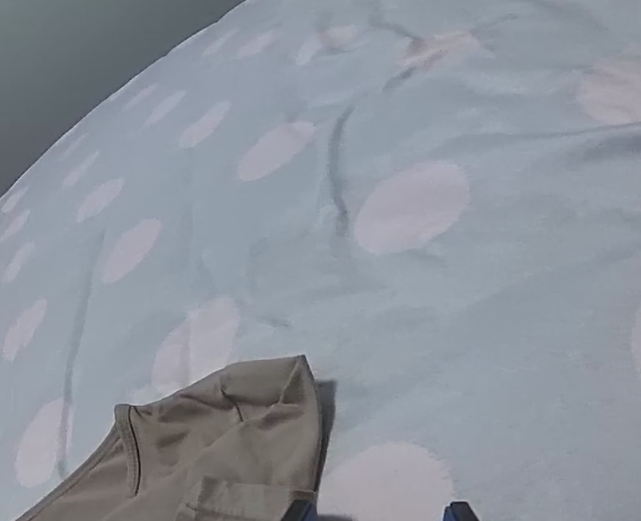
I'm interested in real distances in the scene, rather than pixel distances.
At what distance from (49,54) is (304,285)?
1831 millimetres

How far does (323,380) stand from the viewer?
281 millimetres

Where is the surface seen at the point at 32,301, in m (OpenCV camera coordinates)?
(-0.305, 0.032, 0.579)

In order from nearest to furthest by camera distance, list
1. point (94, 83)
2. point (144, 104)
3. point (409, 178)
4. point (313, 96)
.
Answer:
point (409, 178), point (313, 96), point (144, 104), point (94, 83)

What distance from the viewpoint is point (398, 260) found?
0.31m

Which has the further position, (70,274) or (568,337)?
(70,274)

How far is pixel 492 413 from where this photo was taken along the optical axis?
22.1cm

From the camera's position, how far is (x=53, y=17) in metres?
1.70

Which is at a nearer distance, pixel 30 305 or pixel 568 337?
pixel 568 337

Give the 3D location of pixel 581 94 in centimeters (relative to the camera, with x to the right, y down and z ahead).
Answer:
(15.1, -10.5, 32.4)

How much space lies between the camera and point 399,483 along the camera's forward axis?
22.1 cm

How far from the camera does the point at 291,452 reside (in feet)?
0.84

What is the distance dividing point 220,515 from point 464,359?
129mm

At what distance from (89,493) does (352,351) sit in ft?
0.61

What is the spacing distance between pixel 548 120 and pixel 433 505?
0.749 ft

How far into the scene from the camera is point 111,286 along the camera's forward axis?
482 millimetres

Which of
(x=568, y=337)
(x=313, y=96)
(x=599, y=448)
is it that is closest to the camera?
(x=599, y=448)

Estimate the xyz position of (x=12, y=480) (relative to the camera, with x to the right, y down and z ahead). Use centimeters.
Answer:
(-23.6, 15.2, 38.3)

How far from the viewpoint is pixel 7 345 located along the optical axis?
0.55m

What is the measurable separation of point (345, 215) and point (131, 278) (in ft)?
0.67

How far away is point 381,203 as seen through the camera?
1.150 ft

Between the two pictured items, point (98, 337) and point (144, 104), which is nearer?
point (98, 337)

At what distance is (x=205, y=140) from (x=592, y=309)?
44.6 cm
